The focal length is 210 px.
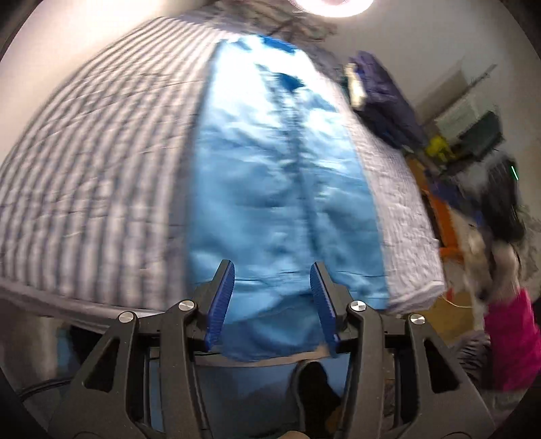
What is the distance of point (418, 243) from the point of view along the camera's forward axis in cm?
43.6

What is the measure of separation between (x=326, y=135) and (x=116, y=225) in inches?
15.23

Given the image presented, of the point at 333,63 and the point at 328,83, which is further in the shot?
the point at 333,63

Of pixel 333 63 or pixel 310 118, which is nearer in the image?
pixel 310 118

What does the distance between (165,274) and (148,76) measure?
12.17 inches

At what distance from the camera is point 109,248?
14.3 cm

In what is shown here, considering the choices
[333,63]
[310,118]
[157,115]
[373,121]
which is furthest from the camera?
[333,63]

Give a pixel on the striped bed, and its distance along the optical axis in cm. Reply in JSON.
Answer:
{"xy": [94, 162], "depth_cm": 15.9}

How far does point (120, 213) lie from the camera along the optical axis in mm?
160

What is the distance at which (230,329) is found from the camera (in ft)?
0.506

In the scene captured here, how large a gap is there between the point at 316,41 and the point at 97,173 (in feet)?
4.792

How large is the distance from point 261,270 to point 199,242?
0.229ft

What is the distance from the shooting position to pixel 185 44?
33.9cm

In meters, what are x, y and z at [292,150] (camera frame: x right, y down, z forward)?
(0.033, -0.095, 0.300)

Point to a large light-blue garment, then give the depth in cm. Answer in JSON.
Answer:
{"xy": [281, 189], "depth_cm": 26.4}

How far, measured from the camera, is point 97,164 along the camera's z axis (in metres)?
0.161

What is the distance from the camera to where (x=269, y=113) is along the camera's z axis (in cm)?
32.2

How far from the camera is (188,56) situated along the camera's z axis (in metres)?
0.318

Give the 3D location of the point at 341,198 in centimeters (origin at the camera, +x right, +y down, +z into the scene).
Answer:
(10.6, -2.5, 30.4)
